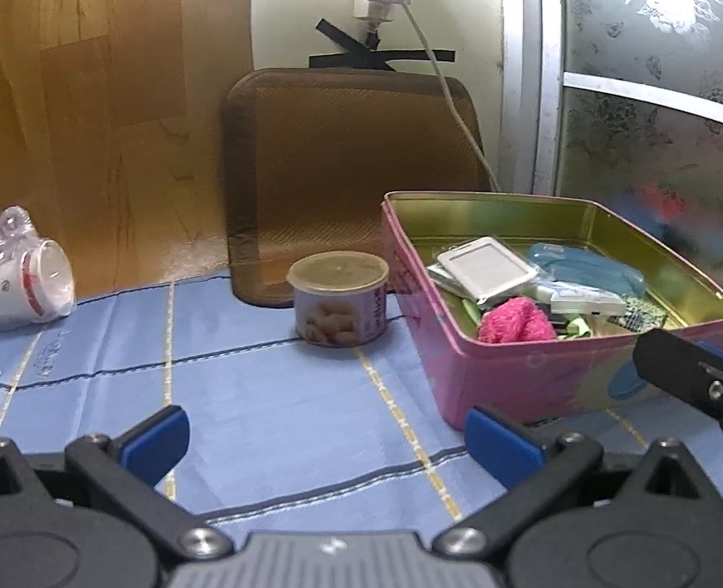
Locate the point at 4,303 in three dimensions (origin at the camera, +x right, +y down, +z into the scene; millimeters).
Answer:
(-395, 7, 372)

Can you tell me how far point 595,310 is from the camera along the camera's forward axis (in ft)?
1.14

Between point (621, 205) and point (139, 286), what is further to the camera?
point (621, 205)

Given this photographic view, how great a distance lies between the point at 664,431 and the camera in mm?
270

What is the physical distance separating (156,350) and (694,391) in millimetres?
389

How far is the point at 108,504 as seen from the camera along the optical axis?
6.6cm

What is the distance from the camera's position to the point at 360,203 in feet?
1.90

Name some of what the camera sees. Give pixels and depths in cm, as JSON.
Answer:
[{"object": "brown cushion", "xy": [352, 179], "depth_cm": 56.6}, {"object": "round lidded tub", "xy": [338, 298], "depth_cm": 35.2}, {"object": "bagged paper cup", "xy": [18, 288], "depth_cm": 37.4}, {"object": "blue pouch", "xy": [588, 270], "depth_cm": 44.5}, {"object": "white card holder", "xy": [491, 270], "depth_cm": 42.4}, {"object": "pink tin box", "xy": [547, 374], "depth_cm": 26.6}]

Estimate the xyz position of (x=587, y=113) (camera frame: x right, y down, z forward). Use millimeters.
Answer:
(356, -282, 583)

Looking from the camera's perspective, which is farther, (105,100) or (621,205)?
(621,205)

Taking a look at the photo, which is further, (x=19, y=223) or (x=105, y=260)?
(x=105, y=260)

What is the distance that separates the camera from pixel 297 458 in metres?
0.26

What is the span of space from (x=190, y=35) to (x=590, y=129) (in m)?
0.58

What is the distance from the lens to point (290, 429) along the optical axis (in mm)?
286

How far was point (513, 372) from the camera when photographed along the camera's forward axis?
262 mm

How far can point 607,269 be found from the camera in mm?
443

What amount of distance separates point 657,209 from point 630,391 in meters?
0.36

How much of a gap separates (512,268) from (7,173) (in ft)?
1.97
